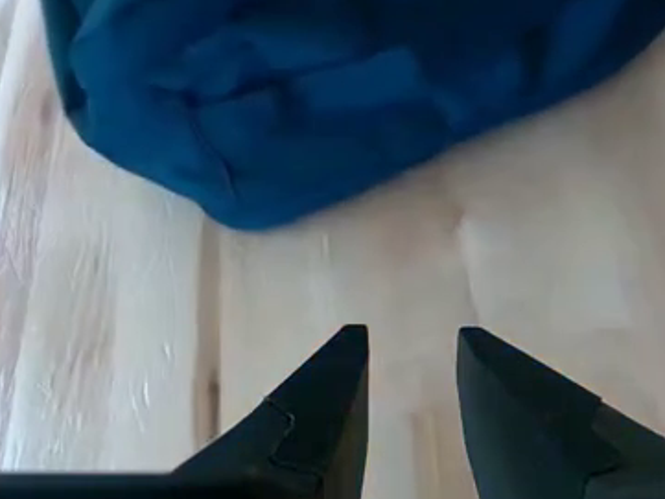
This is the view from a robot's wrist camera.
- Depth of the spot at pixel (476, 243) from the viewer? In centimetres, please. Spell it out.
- twenty-one centimetres
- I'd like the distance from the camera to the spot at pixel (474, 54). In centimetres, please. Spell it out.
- nineteen centimetres
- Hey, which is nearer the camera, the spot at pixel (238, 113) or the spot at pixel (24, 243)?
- the spot at pixel (238, 113)
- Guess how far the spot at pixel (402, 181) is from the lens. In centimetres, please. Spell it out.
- twenty-three centimetres
